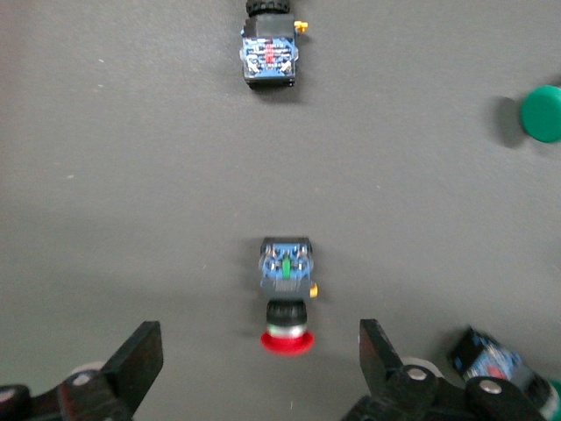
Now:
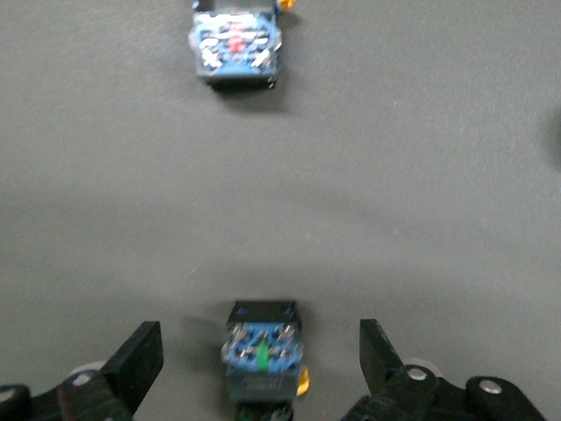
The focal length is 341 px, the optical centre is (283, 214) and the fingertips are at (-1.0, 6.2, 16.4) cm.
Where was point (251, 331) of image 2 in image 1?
[277, 250]
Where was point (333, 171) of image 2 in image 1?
[334, 144]
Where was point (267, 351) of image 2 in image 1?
[289, 264]
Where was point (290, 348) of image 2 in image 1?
[305, 262]
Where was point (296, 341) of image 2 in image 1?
[309, 259]
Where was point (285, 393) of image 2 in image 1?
[301, 293]
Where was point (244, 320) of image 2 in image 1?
[272, 242]
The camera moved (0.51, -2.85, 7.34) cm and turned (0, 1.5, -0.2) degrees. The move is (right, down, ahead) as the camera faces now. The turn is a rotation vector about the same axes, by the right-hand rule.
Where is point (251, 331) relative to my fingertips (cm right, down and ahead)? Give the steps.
Match in image 1: (277, 250)
Lens distortion: small
Without the rotation = (277, 250) rotated by (0, -1.5, 0.2) degrees = (268, 250)
Shift in y = 250 − 331 = -81 px
Pixels from centre = 250 − 214 = 36 px
Depth = (focal length × move down − pixels from centre × move ahead) / shift = (341 × (-2.85) − 36 × 7.34) / (-81) = (-971.85 − 264.24) / (-81) = -1236.09 / (-81) = 15.3 cm
Right of the camera = (x − centre x) × depth / focal length = (251 − 283) × 15.3 / 341 = -1.4 cm
Down from the camera = (y − centre y) × depth / focal length = (331 − 214) × 15.3 / 341 = 5.2 cm
From the fingertips = (right, down, depth) − fingertips = (-1.4, 5.2, 15.3) − (-1.0, 6.2, 16.4) = (-0.4, -1.0, -1.1) cm
Between the fingers? maybe
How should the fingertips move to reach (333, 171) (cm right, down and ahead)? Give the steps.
Match in image 1: (334, 144)
Lens distortion: small
Without the rotation = (334, 144) rotated by (0, -1.5, 0.2) degrees = (325, 144)
Shift in y = 144 − 171 = -27 px
Pixels from centre = 144 − 214 = -70 px
Depth = (focal length × move down − pixels from centre × move ahead) / shift = (341 × (-2.85) − (-70) × 7.34) / (-27) = (-971.85 − (-513.8)) / (-27) = -458.05 / (-27) = 17.0 cm
Right of the camera = (x − centre x) × depth / focal length = (333 − 283) × 17.0 / 341 = 2.5 cm
Down from the camera = (y − centre y) × depth / focal length = (171 − 214) × 17.0 / 341 = -2.1 cm
From the fingertips = (right, down, depth) − fingertips = (2.5, -2.1, 17.0) − (-1.0, 6.2, 16.4) = (3.5, -8.3, 0.6) cm
Between the fingers? no
